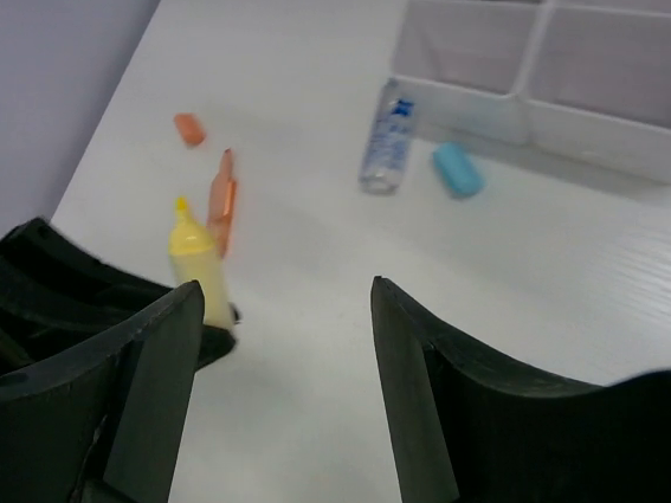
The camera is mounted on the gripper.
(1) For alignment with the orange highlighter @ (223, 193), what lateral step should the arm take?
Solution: left 2.9in
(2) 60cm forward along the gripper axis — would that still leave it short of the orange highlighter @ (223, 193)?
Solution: no
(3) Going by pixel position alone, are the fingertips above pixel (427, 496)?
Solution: yes
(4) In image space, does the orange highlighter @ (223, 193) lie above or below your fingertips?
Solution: above
